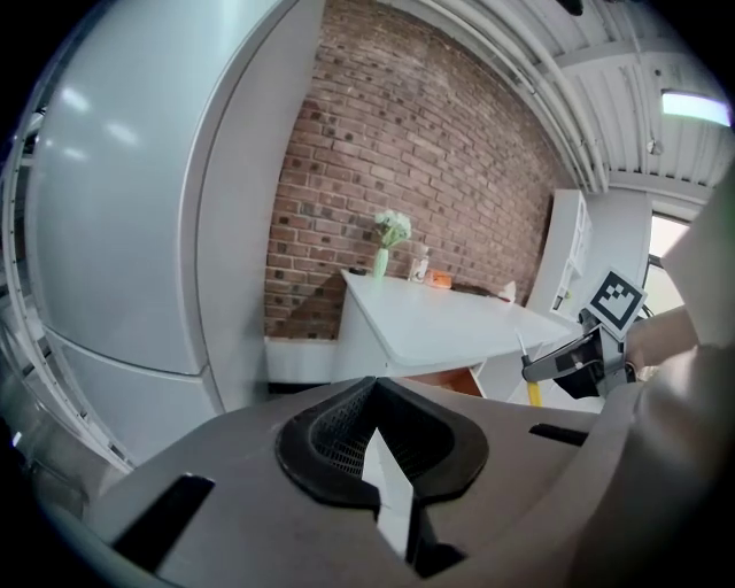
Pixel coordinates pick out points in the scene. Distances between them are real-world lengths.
[INFO] point-to-point distance the spot at x=309, y=316–the spot at x=225, y=272: 57.6 cm
[INFO] front-most of the spot at x=309, y=316, the spot at x=246, y=365: the spot at x=246, y=365
[INFO] camera depth of the spot at x=225, y=272: 25.9 cm
[INFO] the spot at x=436, y=152 z-depth: 71.7 cm
